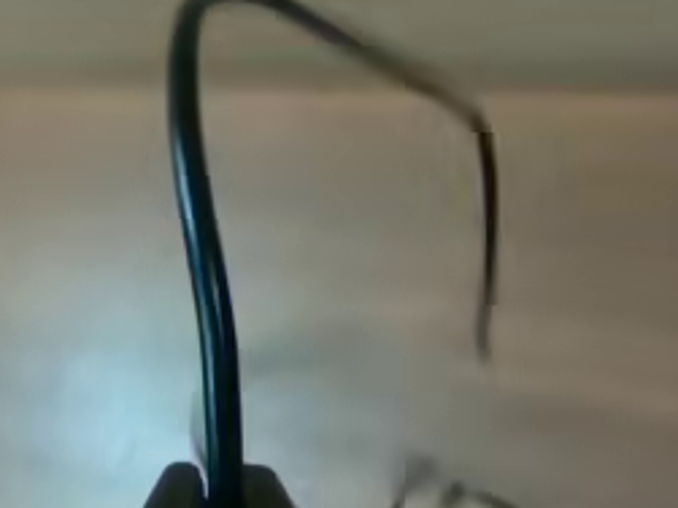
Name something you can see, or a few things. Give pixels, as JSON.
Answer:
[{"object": "thin black cable", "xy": [201, 244]}]

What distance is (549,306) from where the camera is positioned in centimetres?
46.5

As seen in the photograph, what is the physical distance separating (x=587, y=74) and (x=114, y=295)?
31.5 centimetres

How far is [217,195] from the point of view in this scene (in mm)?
561

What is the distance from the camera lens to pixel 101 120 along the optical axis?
24.55 inches

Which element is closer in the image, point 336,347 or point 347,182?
point 336,347

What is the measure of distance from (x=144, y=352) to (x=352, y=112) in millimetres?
198

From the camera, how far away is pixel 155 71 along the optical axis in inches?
24.62

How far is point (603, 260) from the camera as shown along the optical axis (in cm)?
46.8

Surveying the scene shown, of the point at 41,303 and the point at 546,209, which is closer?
the point at 546,209

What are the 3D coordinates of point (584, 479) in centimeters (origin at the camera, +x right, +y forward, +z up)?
(11.0, 42.6, -10.2)

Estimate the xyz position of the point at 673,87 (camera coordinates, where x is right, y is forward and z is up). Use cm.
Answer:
(18.0, 49.8, 9.2)

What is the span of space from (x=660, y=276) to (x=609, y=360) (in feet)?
0.16

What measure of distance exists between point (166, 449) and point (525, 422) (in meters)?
0.20

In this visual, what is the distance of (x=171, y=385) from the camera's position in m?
0.51

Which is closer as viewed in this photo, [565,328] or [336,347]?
[565,328]

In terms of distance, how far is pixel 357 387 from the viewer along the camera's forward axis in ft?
1.57

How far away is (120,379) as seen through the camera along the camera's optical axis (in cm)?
52.3
